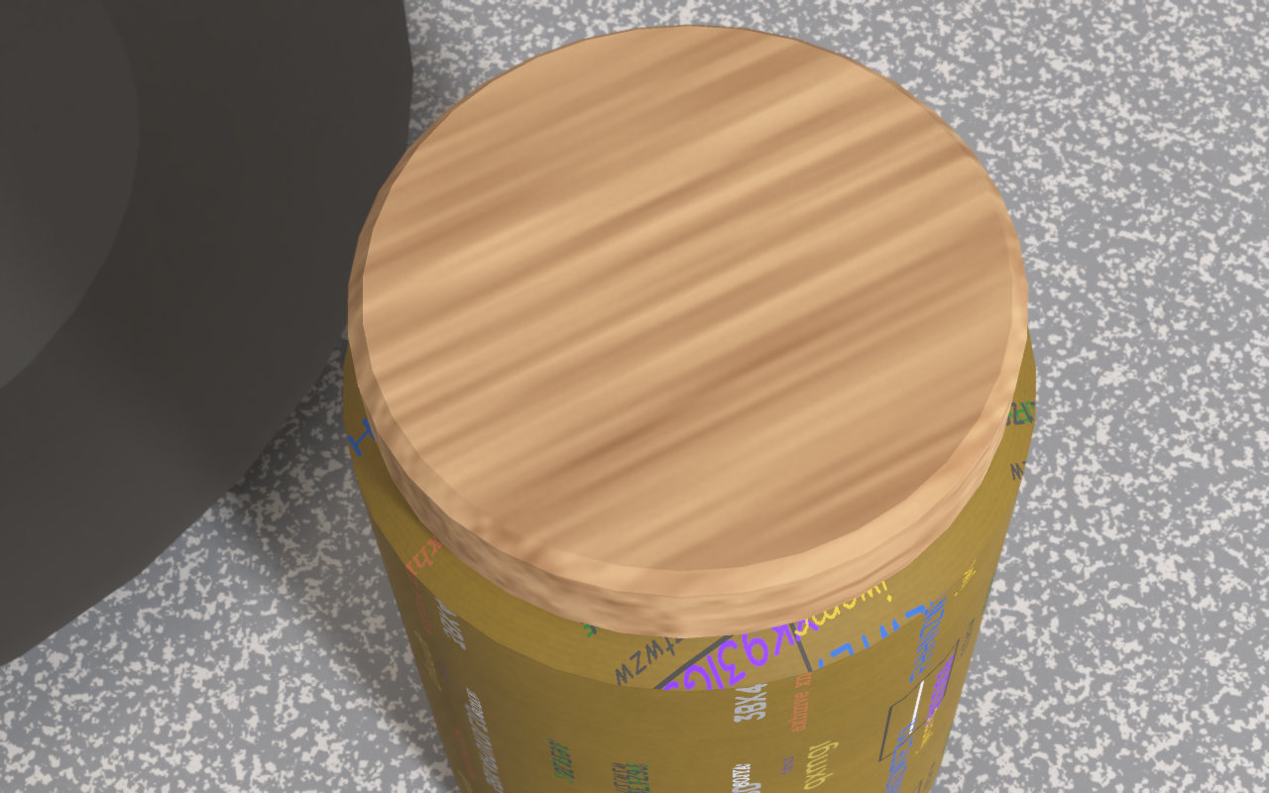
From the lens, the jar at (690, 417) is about 222 millimeters away.
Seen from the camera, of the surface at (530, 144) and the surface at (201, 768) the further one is the surface at (201, 768).
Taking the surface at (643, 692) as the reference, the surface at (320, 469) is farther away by 135 millimeters.
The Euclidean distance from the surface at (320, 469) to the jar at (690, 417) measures 156 millimeters.
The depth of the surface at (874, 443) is 219 millimeters.
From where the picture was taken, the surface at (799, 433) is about 220 millimeters away.
